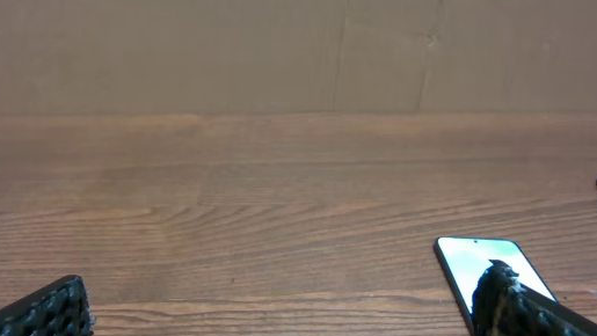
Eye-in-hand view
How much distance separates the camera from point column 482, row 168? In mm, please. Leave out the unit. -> 499
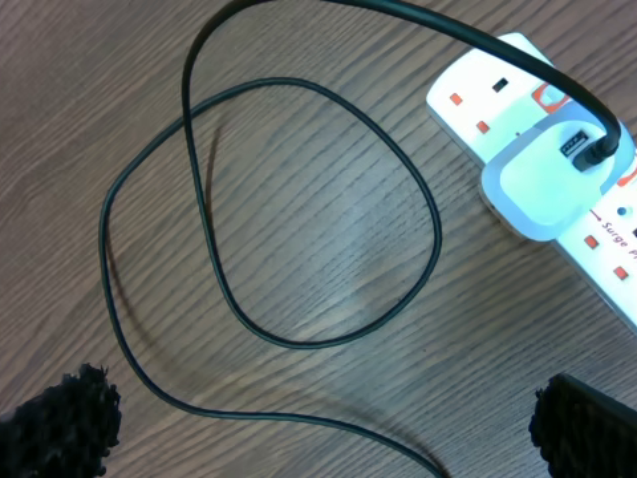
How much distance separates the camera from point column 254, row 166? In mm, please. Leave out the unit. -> 304
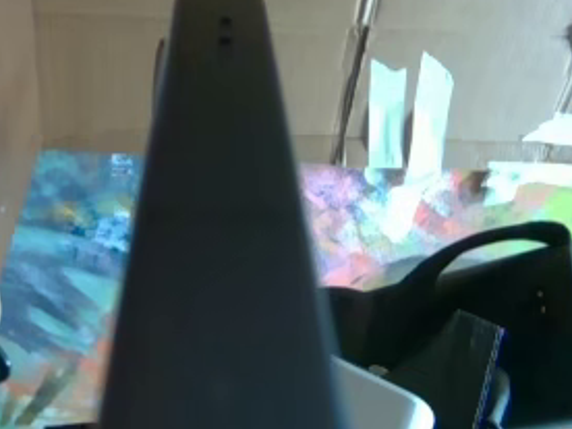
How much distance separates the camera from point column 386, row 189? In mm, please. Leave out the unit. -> 1087
